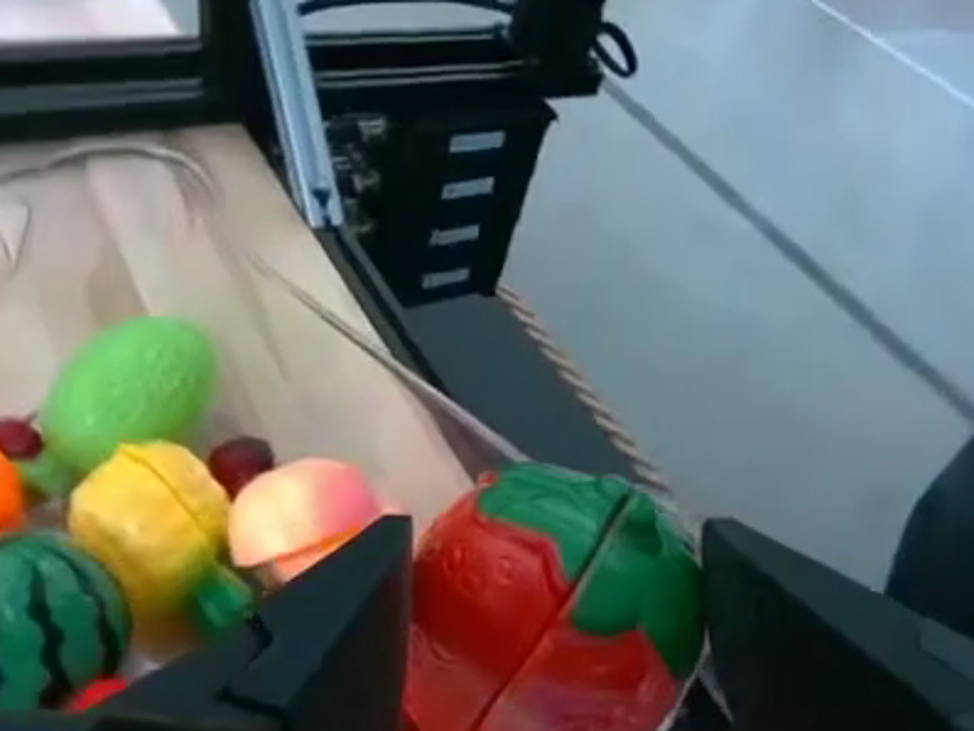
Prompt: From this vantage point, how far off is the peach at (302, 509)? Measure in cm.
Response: 25.3 cm

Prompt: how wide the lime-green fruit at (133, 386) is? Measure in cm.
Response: 6.5 cm

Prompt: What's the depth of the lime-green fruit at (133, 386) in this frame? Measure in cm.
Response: 28.1 cm

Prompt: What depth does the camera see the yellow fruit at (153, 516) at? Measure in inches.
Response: 9.9 in

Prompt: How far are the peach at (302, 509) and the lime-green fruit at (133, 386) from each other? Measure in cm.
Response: 8.3 cm

